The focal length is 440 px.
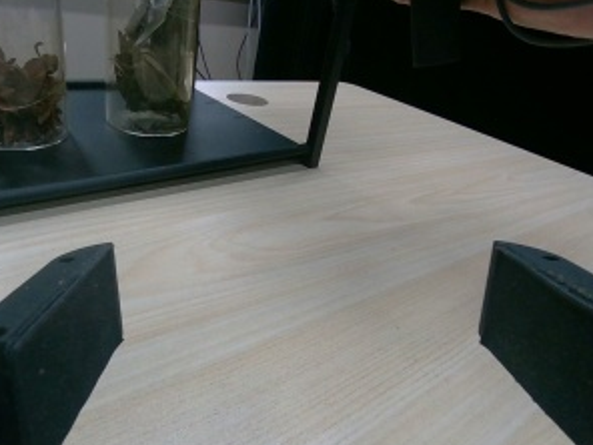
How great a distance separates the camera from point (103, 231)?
0.222m

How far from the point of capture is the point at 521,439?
162mm

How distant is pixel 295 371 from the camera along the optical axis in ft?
0.551

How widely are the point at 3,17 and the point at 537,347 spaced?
0.286 meters

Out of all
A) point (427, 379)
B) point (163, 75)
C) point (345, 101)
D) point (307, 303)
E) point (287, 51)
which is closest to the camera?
point (427, 379)

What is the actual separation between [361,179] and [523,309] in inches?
10.84

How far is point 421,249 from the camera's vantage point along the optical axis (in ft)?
0.895

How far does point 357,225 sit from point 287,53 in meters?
1.336

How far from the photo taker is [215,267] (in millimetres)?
214

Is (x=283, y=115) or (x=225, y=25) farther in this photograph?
(x=225, y=25)

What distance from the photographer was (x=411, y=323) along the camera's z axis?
8.17 inches

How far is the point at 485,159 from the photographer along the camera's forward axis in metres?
0.474

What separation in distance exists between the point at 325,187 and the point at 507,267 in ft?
0.796

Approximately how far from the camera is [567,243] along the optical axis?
324 mm

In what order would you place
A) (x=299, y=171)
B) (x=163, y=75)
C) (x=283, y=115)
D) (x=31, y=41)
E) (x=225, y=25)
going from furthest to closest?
1. (x=225, y=25)
2. (x=283, y=115)
3. (x=299, y=171)
4. (x=163, y=75)
5. (x=31, y=41)

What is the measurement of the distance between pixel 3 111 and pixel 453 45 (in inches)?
10.11

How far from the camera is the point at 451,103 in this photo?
1075mm

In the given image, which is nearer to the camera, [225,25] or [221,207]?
[221,207]

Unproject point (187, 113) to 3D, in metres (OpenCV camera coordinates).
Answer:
(-0.087, -0.087, 0.342)

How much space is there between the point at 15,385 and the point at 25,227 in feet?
0.596

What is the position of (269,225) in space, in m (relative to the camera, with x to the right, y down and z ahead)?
(-0.017, 0.002, 0.262)

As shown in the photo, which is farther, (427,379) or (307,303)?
(307,303)

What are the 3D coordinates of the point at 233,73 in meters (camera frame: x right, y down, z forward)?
(-0.265, -0.619, 1.799)
